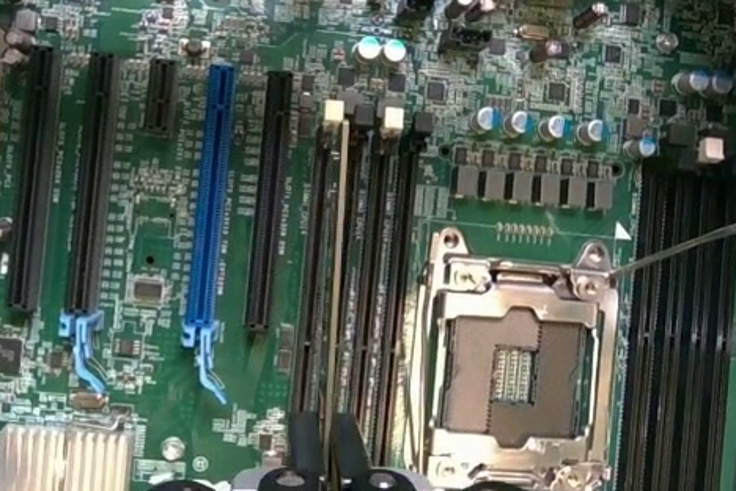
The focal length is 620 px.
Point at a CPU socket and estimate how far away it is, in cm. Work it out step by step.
Position in the image: (515, 358)
Endpoints: (414, 361), (612, 375)
Span in pixels = √((612 − 414)² + (375 − 361)²) = 198 px
Physical span ≈ 7.6 cm
Depth = focal length × physical span / span in pixels = 620 × 7.6 / 198 = 23.8 cm
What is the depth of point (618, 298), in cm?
23.2
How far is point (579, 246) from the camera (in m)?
0.231
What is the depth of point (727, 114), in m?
0.237
